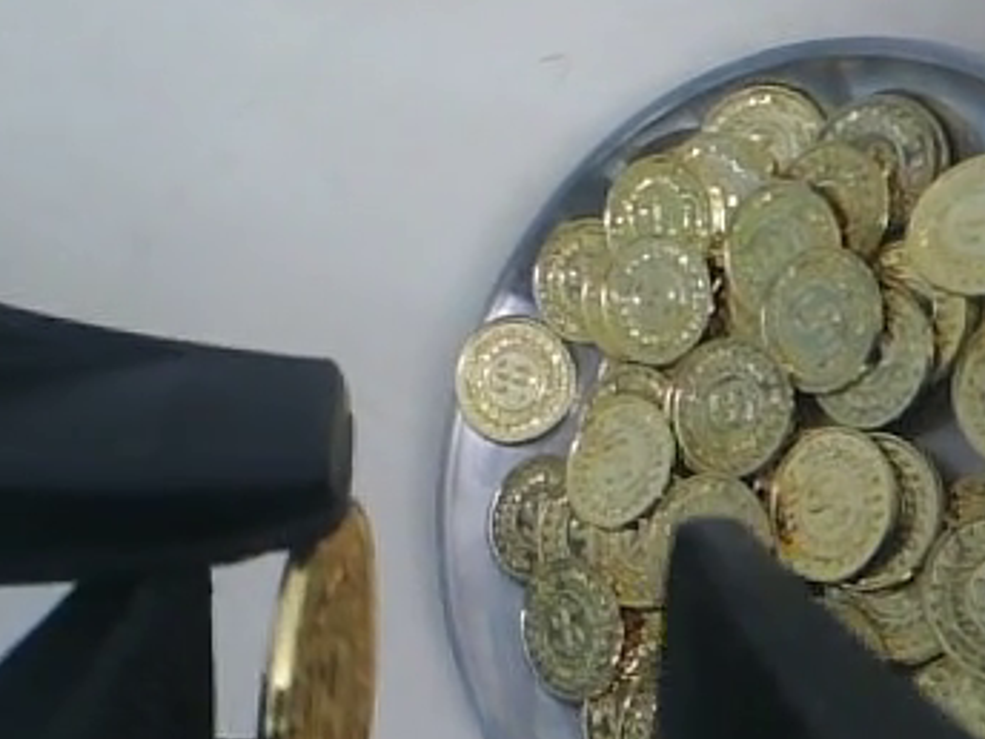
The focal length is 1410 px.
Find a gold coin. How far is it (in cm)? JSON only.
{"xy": [516, 370], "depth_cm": 39.3}
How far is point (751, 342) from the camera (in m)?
0.342
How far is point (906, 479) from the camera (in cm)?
30.4
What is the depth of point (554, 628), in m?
0.361
